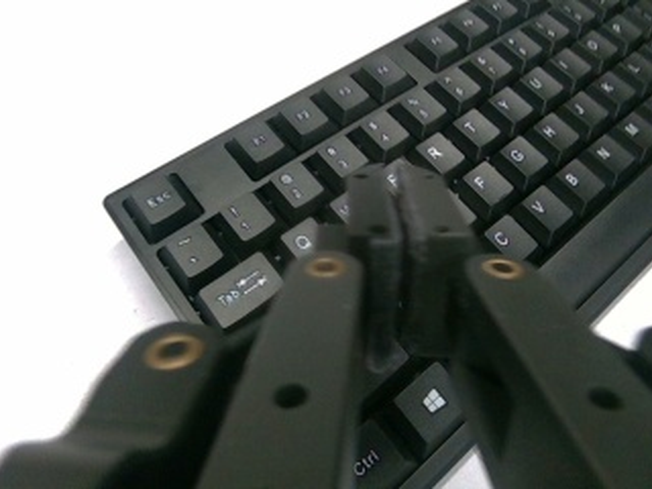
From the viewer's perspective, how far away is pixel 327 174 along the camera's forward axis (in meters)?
0.148

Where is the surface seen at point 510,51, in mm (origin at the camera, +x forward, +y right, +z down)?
(173, 75, -78)

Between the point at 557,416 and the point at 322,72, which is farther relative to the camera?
the point at 322,72

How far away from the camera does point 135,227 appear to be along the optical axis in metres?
0.141

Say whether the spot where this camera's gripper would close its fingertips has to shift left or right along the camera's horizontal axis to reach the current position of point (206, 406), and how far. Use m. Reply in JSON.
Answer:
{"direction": "left", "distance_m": 0.028}

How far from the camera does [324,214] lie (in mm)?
142

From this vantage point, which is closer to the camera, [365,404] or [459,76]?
[365,404]

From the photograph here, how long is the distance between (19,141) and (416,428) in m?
0.178

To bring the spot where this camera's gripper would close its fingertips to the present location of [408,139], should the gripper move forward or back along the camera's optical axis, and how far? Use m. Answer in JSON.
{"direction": "forward", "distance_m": 0.047}

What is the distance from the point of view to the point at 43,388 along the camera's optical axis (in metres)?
0.136

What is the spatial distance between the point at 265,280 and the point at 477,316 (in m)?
0.075

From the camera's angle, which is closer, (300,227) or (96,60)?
(300,227)

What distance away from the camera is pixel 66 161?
6.82 inches

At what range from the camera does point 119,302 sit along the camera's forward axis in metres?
0.148

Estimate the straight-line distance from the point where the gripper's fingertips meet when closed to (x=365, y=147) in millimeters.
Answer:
56

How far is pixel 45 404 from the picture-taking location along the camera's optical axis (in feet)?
0.440

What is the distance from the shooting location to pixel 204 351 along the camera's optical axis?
0.064 m

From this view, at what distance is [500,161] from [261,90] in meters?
0.104

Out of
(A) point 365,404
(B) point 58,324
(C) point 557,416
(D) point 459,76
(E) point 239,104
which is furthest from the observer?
(E) point 239,104

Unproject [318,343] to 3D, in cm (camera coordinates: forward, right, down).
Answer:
(6.1, -0.1, 1.4)

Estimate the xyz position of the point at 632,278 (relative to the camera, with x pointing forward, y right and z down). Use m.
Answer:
(0.139, 0.102, 0.011)

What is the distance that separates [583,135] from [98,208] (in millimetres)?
180

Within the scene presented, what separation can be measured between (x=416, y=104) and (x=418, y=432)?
4.36 inches

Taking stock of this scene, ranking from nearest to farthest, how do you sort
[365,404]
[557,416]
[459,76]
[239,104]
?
1. [557,416]
2. [365,404]
3. [459,76]
4. [239,104]

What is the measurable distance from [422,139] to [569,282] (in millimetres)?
69

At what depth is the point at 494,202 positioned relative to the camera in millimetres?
142

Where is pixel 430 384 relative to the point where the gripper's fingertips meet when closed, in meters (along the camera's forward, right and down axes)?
(0.012, 0.016, 0.043)
